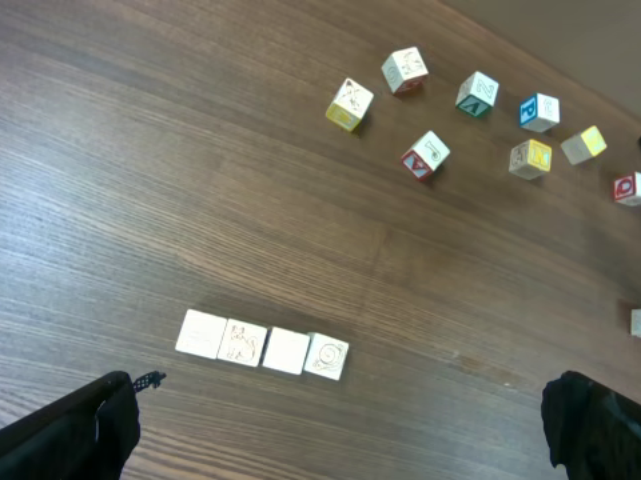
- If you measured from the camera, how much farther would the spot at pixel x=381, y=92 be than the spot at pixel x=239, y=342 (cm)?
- about 11.2 cm
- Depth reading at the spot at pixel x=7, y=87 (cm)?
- about 34.4 cm
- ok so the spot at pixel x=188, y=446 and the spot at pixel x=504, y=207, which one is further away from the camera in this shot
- the spot at pixel x=504, y=207
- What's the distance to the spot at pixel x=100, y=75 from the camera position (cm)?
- about 36.4 cm
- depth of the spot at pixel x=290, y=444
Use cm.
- about 34.9 cm
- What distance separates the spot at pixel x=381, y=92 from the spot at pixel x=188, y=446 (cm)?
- about 36.0 cm
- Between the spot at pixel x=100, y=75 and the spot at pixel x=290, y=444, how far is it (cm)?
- about 33.7 cm
